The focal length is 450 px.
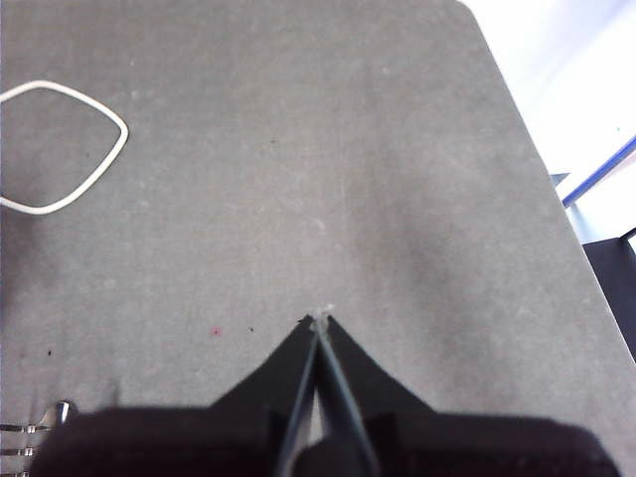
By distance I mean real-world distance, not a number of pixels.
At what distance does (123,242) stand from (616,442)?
57.6 centimetres

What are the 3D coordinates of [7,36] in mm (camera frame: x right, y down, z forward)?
(-426, -269, 596)

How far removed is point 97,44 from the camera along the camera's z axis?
0.612 m

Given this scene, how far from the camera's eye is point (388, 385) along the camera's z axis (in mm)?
90

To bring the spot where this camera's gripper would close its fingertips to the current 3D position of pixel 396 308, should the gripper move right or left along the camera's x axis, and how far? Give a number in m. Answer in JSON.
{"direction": "right", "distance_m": 0.080}

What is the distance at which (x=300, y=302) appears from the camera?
49.7cm

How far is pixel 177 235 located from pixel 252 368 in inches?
6.82

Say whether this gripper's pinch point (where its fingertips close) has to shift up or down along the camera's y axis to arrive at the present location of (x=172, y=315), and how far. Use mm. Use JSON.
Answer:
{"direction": "down", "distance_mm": 56}

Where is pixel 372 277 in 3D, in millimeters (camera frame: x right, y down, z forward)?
(54, 47, 522)

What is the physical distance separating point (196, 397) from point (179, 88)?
396 millimetres

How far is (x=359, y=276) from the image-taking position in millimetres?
520

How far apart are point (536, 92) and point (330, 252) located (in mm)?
799

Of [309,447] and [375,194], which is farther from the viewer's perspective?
[375,194]

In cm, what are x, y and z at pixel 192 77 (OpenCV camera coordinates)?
(-18.2, -21.8, 61.2)

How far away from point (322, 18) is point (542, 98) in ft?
2.090

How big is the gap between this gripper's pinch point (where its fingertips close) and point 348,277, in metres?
0.386

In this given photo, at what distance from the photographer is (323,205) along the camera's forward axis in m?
0.555

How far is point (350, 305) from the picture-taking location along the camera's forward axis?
1.652 ft

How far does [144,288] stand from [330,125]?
1.039 feet

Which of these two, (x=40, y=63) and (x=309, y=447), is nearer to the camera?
(x=309, y=447)

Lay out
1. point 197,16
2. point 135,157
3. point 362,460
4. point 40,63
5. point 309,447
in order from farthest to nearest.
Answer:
1. point 197,16
2. point 40,63
3. point 135,157
4. point 309,447
5. point 362,460

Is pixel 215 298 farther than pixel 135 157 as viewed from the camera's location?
No

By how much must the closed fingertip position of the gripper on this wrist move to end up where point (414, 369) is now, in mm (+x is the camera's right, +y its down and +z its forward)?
(96, 116, 349)

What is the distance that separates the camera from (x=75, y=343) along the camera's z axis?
44.3cm

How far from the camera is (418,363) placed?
48.6cm

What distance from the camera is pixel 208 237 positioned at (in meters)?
0.514

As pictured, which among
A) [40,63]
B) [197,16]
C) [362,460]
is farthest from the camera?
[197,16]
